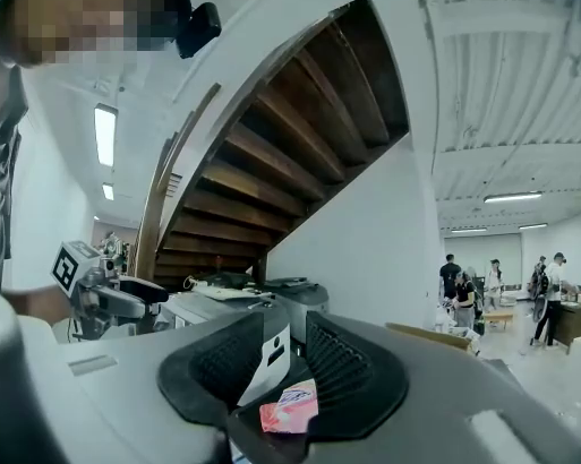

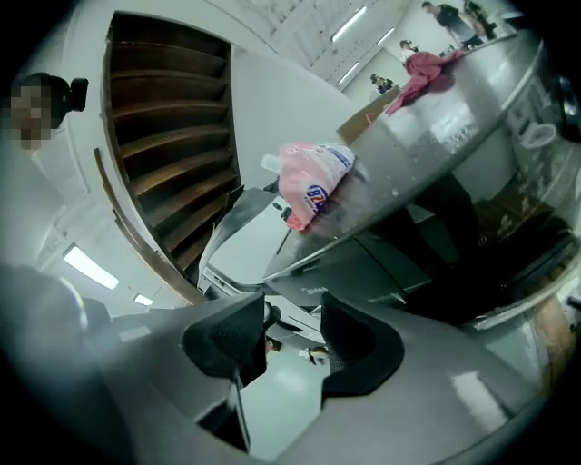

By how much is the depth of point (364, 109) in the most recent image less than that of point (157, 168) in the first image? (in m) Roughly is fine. 0.6 m
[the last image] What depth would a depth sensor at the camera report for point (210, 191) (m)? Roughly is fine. 1.3 m
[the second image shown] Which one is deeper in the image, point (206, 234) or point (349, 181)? point (206, 234)
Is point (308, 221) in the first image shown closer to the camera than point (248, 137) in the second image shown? no
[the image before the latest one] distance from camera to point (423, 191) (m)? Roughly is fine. 1.3 m
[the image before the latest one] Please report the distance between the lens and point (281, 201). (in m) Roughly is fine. 1.5 m
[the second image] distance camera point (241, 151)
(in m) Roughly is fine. 1.5 m
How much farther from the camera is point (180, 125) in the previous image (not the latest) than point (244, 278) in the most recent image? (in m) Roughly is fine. 0.7 m
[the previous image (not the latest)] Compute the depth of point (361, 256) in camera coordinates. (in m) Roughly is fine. 1.5 m
